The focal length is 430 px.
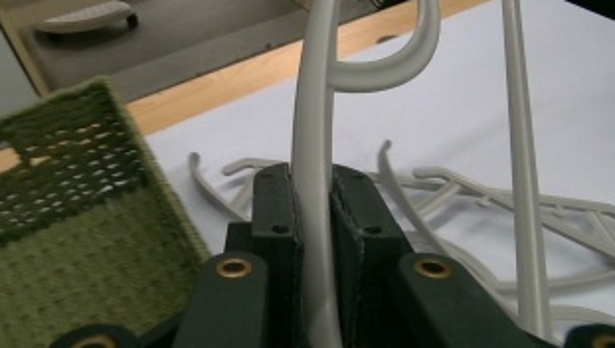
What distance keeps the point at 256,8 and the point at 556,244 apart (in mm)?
1782

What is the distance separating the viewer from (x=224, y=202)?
14.44 inches

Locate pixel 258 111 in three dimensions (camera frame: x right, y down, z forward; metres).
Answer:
(-0.056, -0.069, 0.472)

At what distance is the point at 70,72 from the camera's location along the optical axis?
155.7 centimetres

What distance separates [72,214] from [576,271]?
415 mm

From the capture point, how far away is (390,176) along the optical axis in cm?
36.9

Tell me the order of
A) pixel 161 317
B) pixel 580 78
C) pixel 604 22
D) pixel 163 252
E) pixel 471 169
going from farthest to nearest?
1. pixel 604 22
2. pixel 580 78
3. pixel 471 169
4. pixel 163 252
5. pixel 161 317

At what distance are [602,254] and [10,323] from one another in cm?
44.8

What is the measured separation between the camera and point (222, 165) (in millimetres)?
415

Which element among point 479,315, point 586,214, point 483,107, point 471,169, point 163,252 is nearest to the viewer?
point 479,315

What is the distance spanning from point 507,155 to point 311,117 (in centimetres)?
37.9

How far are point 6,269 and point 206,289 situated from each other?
34.5 cm

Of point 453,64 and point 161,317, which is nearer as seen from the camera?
point 161,317

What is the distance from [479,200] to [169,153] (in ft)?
0.97

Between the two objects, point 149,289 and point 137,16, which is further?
point 137,16

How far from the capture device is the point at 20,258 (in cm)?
32.7

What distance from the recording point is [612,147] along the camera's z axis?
0.45 meters

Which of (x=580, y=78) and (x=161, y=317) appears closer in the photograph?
(x=161, y=317)

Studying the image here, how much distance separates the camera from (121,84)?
1.51 metres

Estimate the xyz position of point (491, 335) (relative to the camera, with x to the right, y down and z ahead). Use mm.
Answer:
(25, 22, 60)

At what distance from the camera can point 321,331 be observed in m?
0.08

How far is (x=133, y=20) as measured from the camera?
177.2cm

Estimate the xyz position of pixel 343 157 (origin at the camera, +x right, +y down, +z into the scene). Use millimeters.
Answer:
(34, -17, 427)
